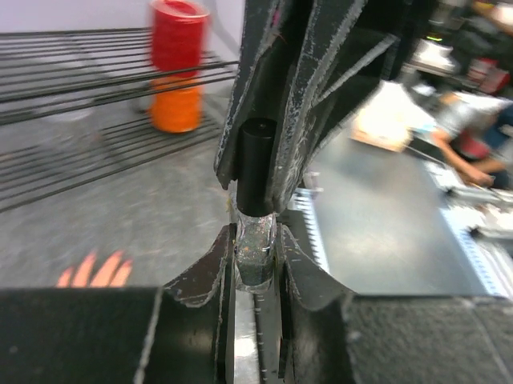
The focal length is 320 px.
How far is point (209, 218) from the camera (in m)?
0.50
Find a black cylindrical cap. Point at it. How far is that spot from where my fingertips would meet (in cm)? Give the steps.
Where the fingertips would meet: at (257, 232), depth ≈ 14.9 cm
Black cylindrical cap: at (257, 132), depth ≈ 10.3 cm
Ahead = object depth − fingertip depth = 10.3 − 14.9 = -4.6 cm
Right of the fingertips ≈ 0.1 cm
Down from the fingertips ≈ -3.8 cm
Total distance = √(ahead² + right² + down²) = √((-4.6)² + 0.1² + (-3.8)²) = 6.0 cm
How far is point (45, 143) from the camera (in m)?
0.49
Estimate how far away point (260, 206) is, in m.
0.12
